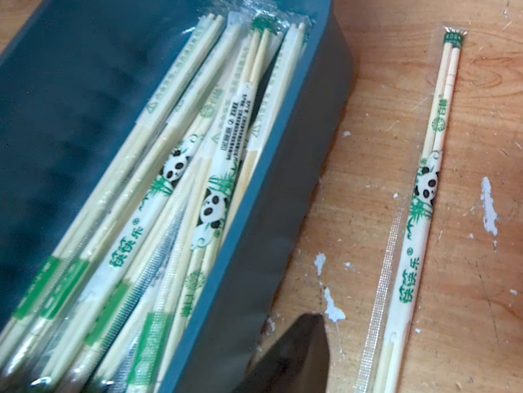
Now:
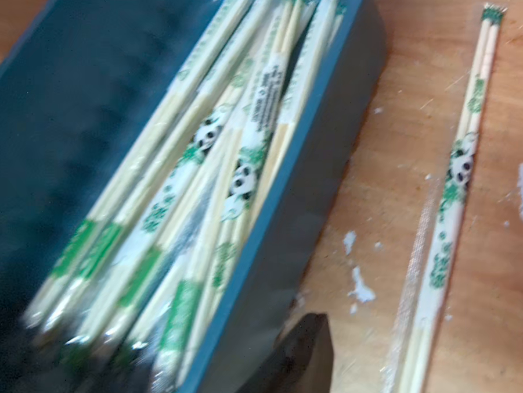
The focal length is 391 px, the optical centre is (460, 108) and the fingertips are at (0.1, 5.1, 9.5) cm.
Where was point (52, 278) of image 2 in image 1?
[14, 320]
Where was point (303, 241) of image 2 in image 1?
[273, 265]
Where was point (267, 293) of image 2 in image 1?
[237, 318]
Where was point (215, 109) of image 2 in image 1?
[184, 140]
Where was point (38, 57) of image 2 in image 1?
out of view
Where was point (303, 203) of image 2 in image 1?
[272, 227]
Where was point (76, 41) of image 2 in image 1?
[39, 78]
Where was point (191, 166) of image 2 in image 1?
[160, 198]
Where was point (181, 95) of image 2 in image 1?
[150, 128]
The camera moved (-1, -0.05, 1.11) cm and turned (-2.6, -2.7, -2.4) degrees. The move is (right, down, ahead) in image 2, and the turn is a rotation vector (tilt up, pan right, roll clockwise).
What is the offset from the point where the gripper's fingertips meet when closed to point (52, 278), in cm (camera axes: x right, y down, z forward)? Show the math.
In image 1: (14, 320)
Lens distortion: small
Without the rotation = (14, 320) rotated by (2.6, 2.7, 2.4) degrees = (56, 271)
Parallax in y = 271 - 278 = -7 px, too small to triangulate
Estimated depth: about 19.8 cm
Right of the camera: about -20.8 cm
Down from the camera: about 8.1 cm
From the fingertips = (right, down, depth) - fingertips = (-20.8, 8.1, 19.8) - (0.1, 5.1, 9.5) = (-20.9, 3.0, 10.3) cm
If I closed now, would that point be between the fingertips? no
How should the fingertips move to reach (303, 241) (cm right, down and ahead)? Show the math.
In image 1: (273, 265)
Lens distortion: small
Without the rotation = (273, 265) rotated by (2.6, 2.7, 2.4) degrees = (292, 234)
Parallax in x = 292 - 303 = -11 px
Pixels from centre = 292 - 460 = -168 px
Depth = (focal length * move right - pixels from centre * move ahead) / parallax = (391 * (-1) - (-168) * 1.11) / (-11) = (-391 - (-186.48)) / (-11) = -204.52 / (-11) = 18.6 cm
Right of the camera: about -7.5 cm
Down from the camera: about 5.9 cm
From the fingertips = (right, down, depth) - fingertips = (-7.5, 5.9, 18.6) - (0.1, 5.1, 9.5) = (-7.6, 0.8, 9.1) cm
If I closed now, would that point be between the fingertips? no
